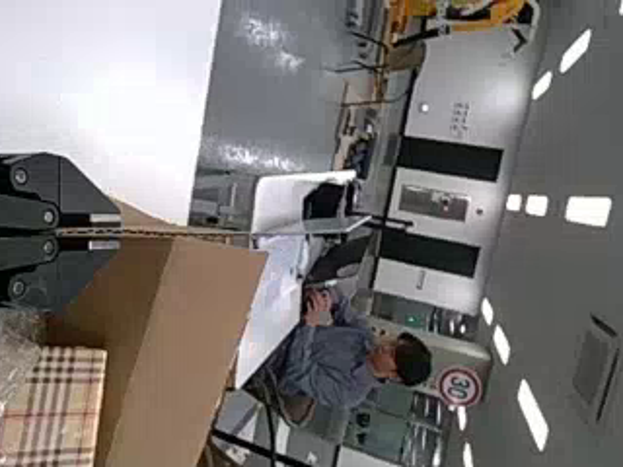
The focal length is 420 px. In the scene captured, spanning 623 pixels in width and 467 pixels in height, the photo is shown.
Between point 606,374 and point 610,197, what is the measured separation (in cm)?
175.3

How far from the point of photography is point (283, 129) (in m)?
3.13

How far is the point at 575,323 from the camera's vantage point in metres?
4.32

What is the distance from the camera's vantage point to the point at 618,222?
3902 mm

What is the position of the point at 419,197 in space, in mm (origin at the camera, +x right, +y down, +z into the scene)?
(2410, -815, 9623)

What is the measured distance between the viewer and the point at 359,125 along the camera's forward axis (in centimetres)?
507.1

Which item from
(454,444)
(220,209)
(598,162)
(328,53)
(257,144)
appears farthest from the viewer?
(454,444)

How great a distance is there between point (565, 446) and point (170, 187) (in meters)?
4.66

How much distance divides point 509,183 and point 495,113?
1.50 meters

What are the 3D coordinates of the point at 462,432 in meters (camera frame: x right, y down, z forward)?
(2.958, 3.941, 8.450)

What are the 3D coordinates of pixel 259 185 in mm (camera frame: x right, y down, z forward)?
(-132, -121, 1057)

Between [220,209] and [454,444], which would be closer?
[220,209]

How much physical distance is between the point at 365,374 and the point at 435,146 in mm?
8314

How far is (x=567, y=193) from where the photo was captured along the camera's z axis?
5431mm

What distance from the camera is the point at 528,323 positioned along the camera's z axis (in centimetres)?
583.6

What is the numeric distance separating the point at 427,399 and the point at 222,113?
10.33 metres

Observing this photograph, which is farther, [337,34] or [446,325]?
[446,325]

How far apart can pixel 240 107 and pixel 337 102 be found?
189.1 cm

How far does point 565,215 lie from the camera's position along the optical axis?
5.32 m

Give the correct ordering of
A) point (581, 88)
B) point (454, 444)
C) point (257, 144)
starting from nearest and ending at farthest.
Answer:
1. point (257, 144)
2. point (581, 88)
3. point (454, 444)

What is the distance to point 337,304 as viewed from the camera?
6.787ft

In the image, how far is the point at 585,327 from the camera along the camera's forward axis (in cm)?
388.5
